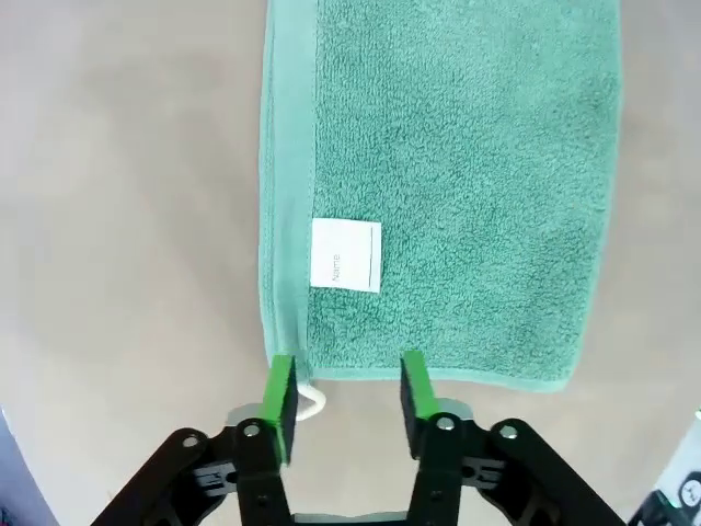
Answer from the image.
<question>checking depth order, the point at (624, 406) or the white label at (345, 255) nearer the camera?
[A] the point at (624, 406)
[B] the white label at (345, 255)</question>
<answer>[B]</answer>
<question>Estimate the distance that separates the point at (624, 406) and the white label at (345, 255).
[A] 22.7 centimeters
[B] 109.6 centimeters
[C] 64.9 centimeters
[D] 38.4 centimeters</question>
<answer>[A]</answer>
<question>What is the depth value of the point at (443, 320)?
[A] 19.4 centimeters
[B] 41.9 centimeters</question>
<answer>[A]</answer>
